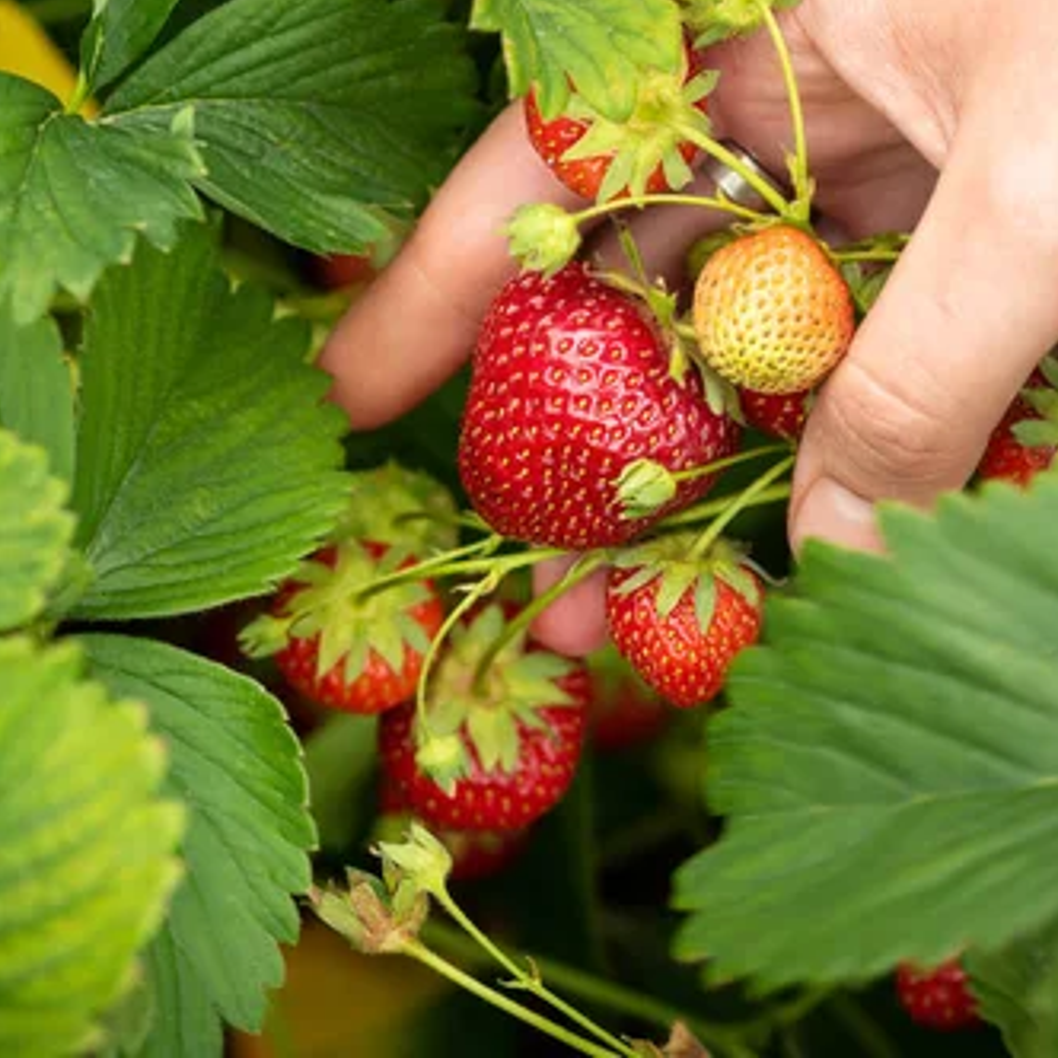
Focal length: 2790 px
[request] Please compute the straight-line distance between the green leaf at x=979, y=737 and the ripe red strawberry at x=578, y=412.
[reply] 0.080 meters
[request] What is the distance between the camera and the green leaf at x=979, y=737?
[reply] 0.325 meters
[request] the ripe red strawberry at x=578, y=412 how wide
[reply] 0.033 meters
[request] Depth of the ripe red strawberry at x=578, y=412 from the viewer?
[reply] 0.378 meters
